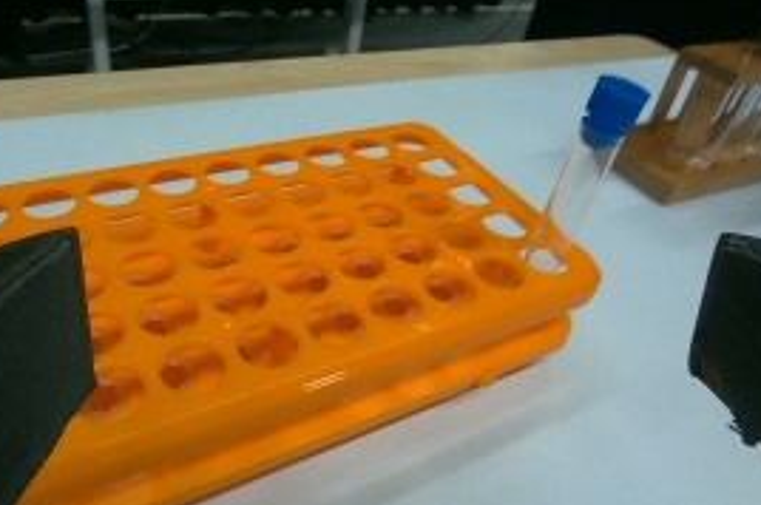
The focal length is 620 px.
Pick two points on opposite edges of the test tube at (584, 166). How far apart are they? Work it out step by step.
Physical size ≈ 7.2 cm
Edges: (534, 267), (628, 79)
Apparent size = √((628 - 534)² + (267 - 79)²) = 210 px
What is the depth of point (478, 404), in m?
0.232
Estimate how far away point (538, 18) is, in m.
1.553
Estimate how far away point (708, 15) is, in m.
1.122
